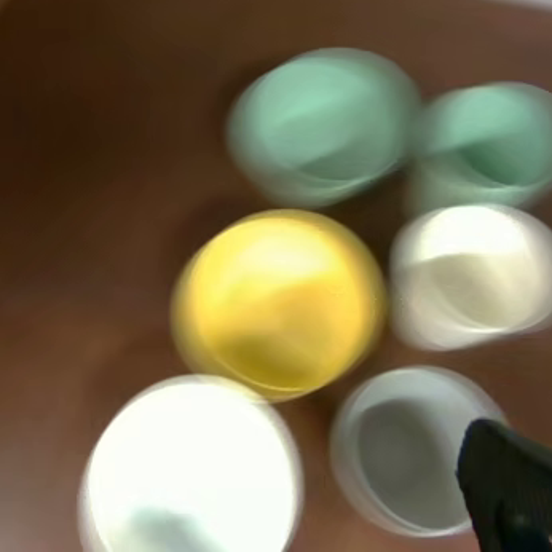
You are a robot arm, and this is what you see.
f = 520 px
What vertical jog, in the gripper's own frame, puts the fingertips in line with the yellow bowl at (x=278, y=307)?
0.118 meters down

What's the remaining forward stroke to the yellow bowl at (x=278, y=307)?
0.250 meters

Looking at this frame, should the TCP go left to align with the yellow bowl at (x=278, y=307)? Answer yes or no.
no

